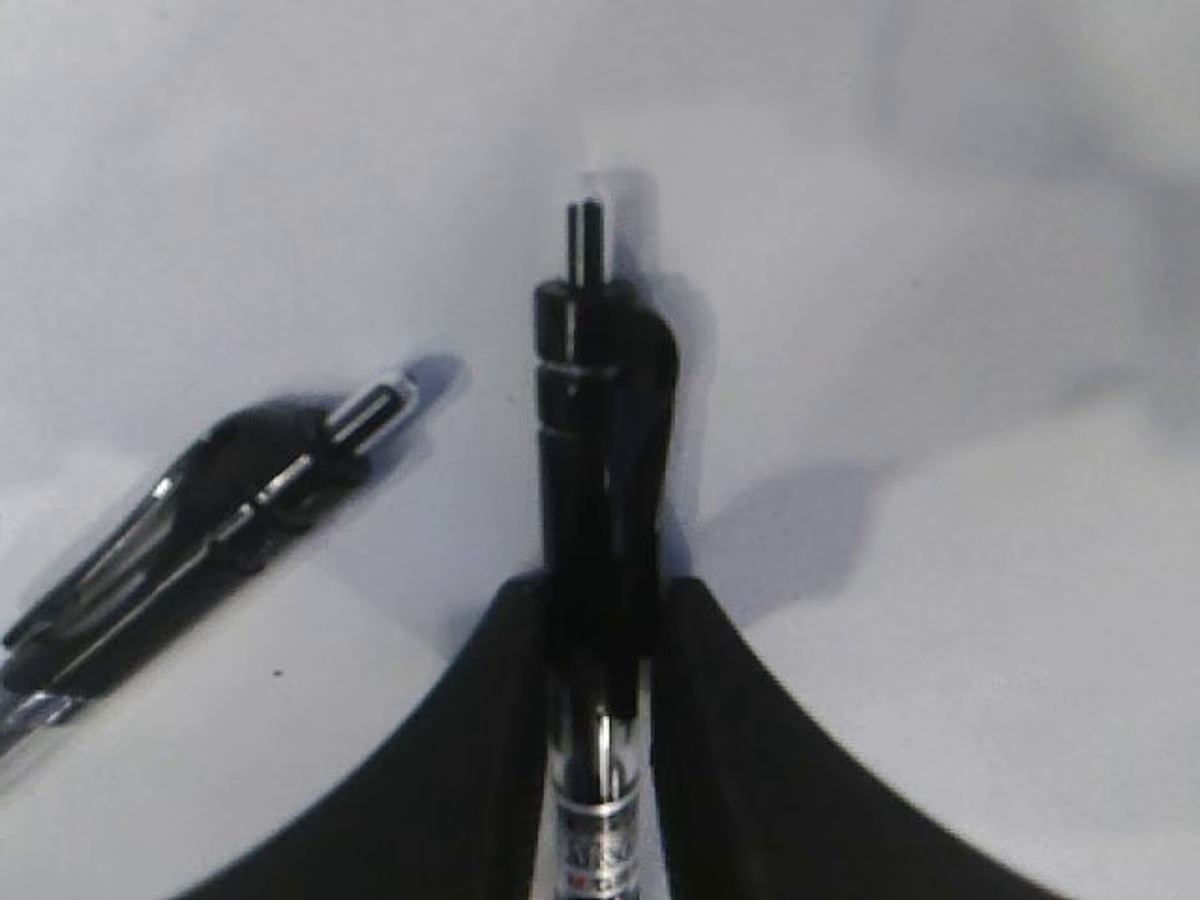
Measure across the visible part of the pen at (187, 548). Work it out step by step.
True span ≈ 1.4 cm
Edge pixels: (144, 497), (226, 593)
Span in pixels = √((226 - 144)² + (593 - 497)²) = 126 px
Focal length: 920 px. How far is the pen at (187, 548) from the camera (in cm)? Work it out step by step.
Depth = focal length · true span / span in pixels = 920 · 1.4 / 126 = 10.2 cm
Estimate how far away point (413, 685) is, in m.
0.122
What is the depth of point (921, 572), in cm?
12.0
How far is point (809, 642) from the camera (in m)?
0.123
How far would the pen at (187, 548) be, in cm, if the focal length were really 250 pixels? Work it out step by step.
Depth = focal length · true span / span in pixels = 250 · 1.4 / 126 = 2.8 cm
